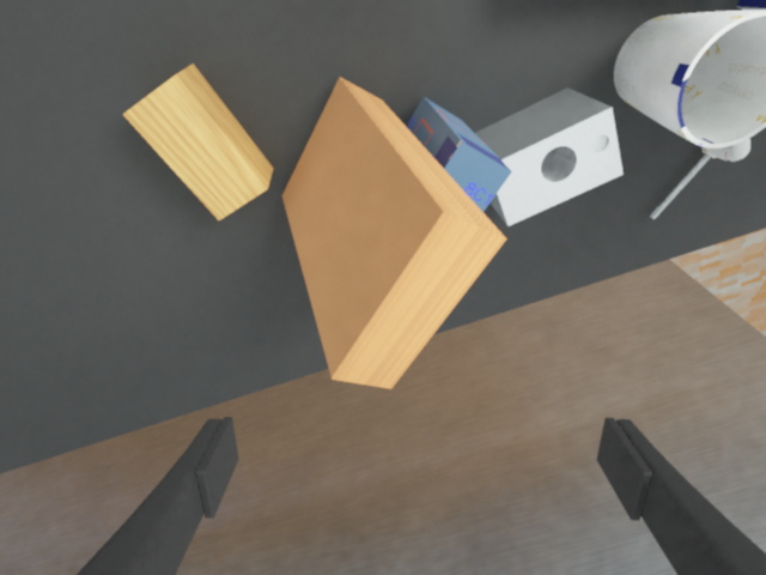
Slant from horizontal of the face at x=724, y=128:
86°
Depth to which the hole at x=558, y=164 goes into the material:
3.3 cm
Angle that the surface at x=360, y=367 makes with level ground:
12°
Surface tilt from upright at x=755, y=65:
4°
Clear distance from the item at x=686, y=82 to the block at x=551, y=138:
2.9 cm
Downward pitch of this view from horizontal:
56°
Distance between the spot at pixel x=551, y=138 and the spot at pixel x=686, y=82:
8.0 cm
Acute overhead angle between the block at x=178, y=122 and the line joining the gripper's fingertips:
60°
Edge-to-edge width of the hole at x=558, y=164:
2.5 cm
